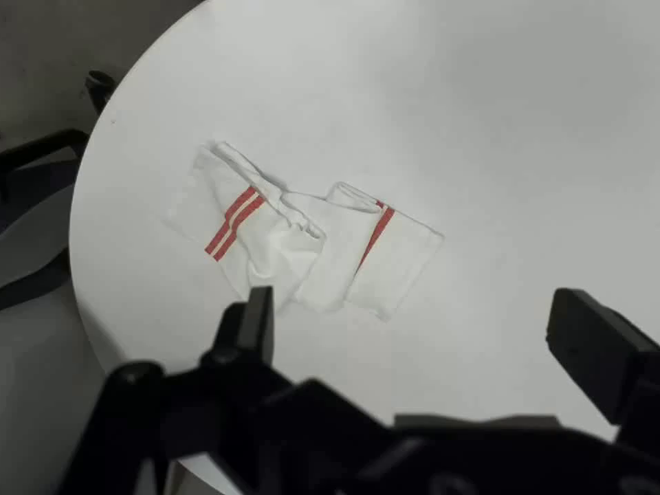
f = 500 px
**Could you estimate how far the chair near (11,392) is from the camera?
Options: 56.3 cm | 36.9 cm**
56.3 cm

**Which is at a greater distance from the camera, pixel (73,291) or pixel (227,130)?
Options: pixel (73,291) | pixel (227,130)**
pixel (73,291)

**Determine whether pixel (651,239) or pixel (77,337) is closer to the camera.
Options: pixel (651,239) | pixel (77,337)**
pixel (651,239)

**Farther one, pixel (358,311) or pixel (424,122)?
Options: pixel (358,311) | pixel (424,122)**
pixel (358,311)

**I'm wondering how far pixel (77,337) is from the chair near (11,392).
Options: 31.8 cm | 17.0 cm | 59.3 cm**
17.0 cm

